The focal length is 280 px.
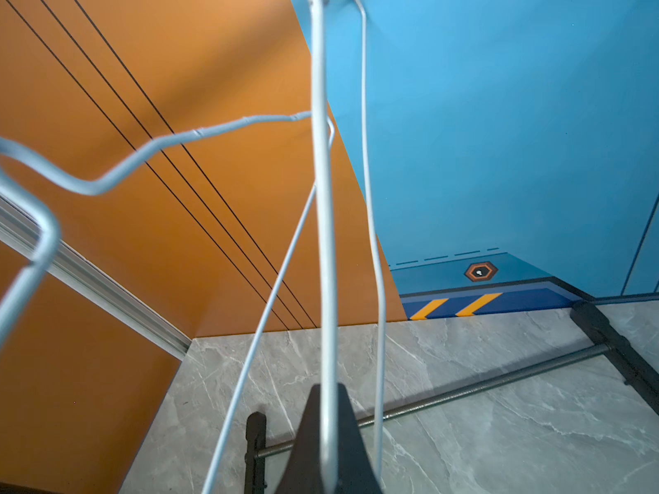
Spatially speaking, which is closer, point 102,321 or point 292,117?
point 292,117

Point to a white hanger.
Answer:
[322,256]

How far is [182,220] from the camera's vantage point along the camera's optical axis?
45.5 cm

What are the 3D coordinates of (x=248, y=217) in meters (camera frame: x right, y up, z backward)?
(-0.125, 0.044, -0.429)

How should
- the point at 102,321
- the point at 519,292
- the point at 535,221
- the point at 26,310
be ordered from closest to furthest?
the point at 535,221 → the point at 519,292 → the point at 26,310 → the point at 102,321

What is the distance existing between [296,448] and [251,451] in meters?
0.51

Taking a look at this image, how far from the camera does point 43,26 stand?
0.29 metres

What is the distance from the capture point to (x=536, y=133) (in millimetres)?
293

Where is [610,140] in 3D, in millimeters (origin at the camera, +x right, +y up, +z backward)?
(296, 104, -289)

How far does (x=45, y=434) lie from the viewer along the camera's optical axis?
505 mm

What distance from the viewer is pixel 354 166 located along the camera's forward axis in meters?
0.35

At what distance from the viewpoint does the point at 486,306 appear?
48.9cm

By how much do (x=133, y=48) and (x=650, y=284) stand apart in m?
0.73

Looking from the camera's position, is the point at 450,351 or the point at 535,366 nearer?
the point at 535,366

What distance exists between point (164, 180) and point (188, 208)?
0.05 metres

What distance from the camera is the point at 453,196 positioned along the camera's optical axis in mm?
358

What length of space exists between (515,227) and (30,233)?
0.82 m

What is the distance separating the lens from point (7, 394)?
1.547 ft
